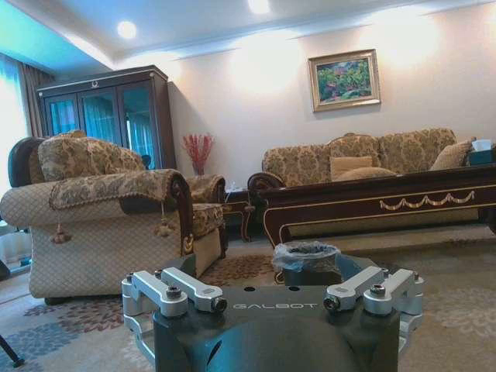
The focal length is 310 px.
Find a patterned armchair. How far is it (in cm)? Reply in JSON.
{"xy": [107, 218], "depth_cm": 161.0}
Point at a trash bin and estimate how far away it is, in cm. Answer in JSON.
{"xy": [304, 263], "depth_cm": 108.3}
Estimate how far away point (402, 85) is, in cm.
358.7
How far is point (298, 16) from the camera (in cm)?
369.4
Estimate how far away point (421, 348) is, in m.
0.91
